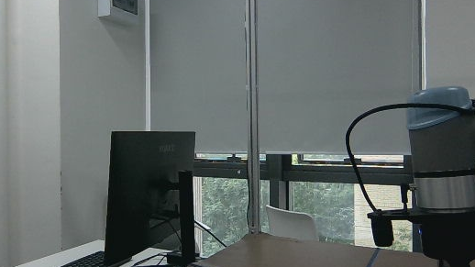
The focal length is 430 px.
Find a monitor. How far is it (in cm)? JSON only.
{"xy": [149, 206], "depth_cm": 113.1}
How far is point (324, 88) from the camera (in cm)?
240.3
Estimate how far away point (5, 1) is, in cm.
229.9
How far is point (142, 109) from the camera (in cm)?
286.6
